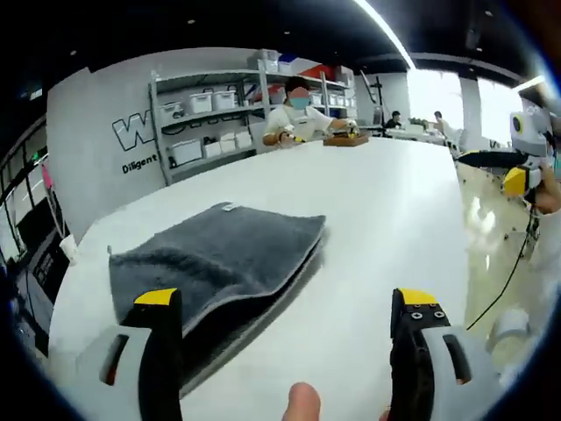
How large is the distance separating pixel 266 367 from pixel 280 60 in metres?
4.49

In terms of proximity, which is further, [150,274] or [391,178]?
[391,178]

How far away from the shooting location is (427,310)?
0.218 ft

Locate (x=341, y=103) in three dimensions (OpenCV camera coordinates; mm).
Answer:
(1307, -2440, 3588)

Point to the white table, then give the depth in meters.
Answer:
(394,210), 0.354 meters

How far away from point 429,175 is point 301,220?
55.2cm

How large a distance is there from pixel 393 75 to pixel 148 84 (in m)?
6.29

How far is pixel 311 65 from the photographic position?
3.62 metres

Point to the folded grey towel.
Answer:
(215, 259)

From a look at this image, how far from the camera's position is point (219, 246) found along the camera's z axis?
0.956 feet

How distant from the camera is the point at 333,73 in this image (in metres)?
4.14

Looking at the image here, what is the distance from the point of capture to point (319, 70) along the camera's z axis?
383.1cm

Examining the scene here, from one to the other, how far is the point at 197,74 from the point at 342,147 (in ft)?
6.22

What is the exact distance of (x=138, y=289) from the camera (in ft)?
0.70

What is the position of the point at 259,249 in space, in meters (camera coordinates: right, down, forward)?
(-0.038, 0.058, 0.276)

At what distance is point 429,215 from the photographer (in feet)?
1.03

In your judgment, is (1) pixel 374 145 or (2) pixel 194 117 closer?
(1) pixel 374 145

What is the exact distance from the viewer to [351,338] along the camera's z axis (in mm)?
148

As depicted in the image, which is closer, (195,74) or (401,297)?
(401,297)
